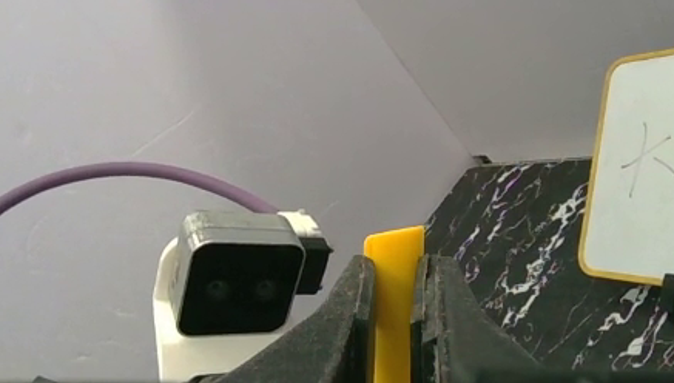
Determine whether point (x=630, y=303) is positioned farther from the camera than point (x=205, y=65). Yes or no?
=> No
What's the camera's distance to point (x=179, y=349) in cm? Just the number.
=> 25.0
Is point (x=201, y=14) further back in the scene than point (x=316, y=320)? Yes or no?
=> Yes
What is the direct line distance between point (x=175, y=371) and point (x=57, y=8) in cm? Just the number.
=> 61.8
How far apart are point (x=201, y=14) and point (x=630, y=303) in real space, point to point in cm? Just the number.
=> 58.5
